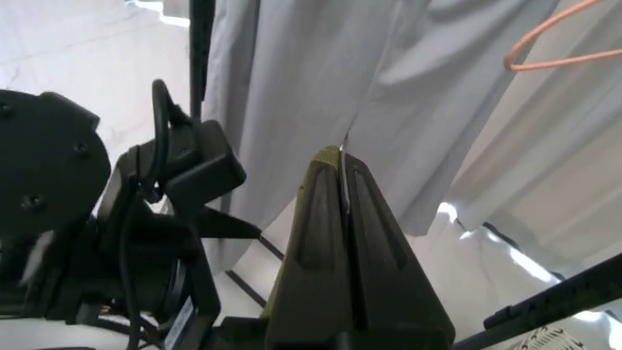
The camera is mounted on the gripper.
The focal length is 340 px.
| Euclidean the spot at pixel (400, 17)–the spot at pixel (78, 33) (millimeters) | 1558 |
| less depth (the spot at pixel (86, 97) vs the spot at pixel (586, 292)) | spot at pixel (586, 292) |
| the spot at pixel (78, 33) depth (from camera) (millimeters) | 1435 |
